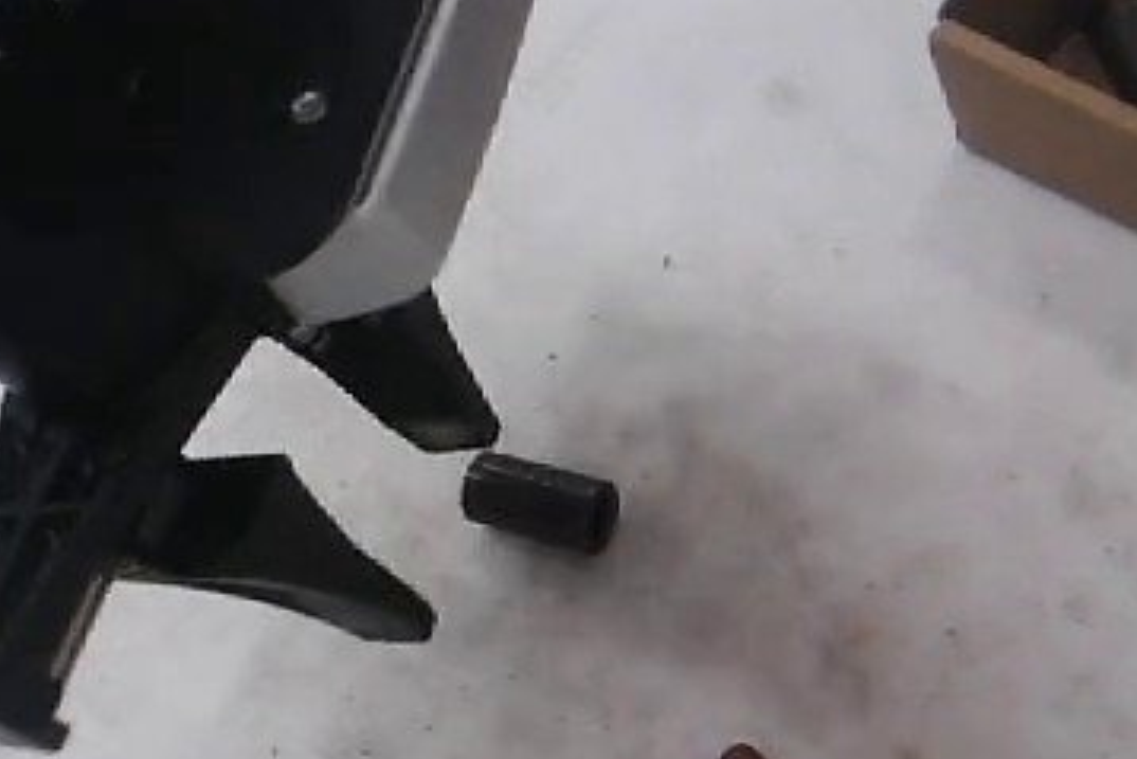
Looking at this picture, how long is the sleeve? I need it in cm.
3.7
I'm curious how wide the sleeve is. I need it in cm.
1.9
Tell me how far into the scene the sleeve sits, measured from the camera. I need it in cm.
36.0
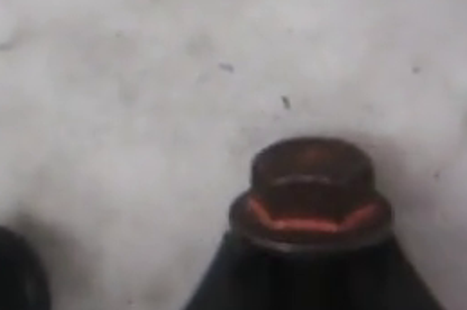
I'm curious how wide the rusty hex-head bolt is. I need it in cm.
1.7
Tell me how far into the scene the rusty hex-head bolt sits, measured from the camera. I need it in cm.
10.4
